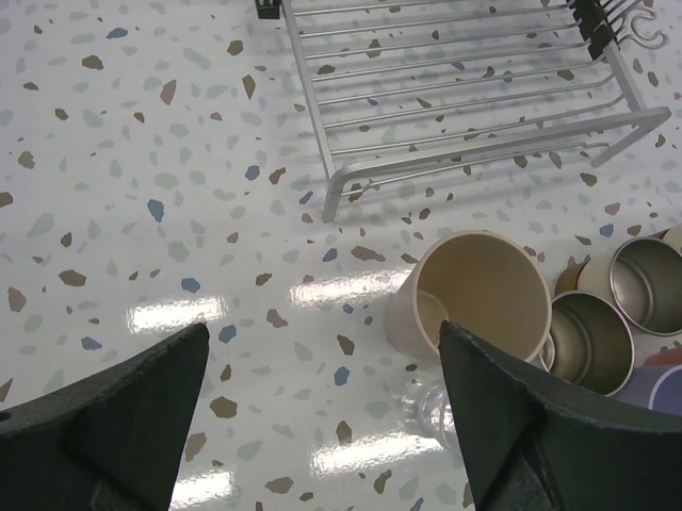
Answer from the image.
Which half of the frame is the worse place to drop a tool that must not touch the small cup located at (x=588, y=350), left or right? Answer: right
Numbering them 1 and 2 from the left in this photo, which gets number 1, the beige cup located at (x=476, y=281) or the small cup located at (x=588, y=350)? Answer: the beige cup
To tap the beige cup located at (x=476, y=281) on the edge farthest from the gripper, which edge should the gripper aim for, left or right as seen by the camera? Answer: right
